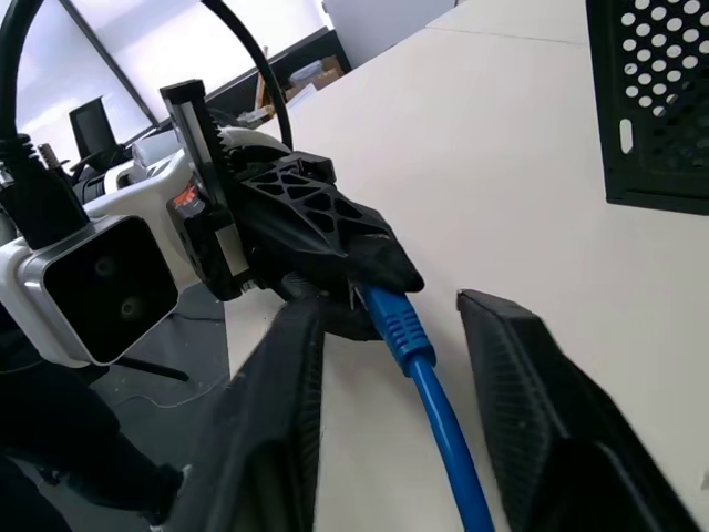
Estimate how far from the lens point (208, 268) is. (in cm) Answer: 16.4
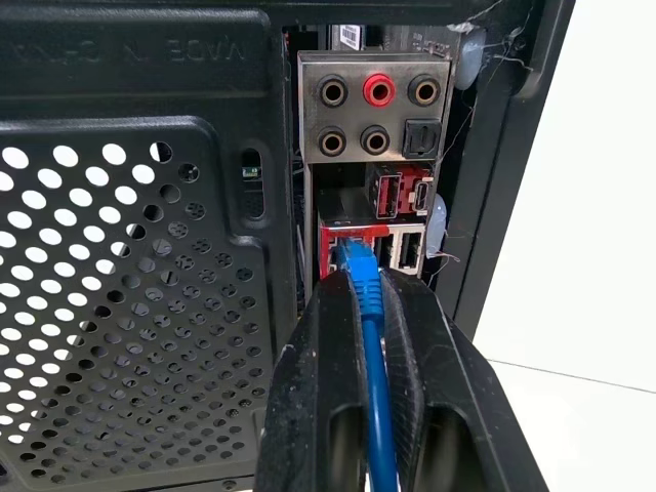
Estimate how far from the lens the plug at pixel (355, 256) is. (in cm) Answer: 10.6
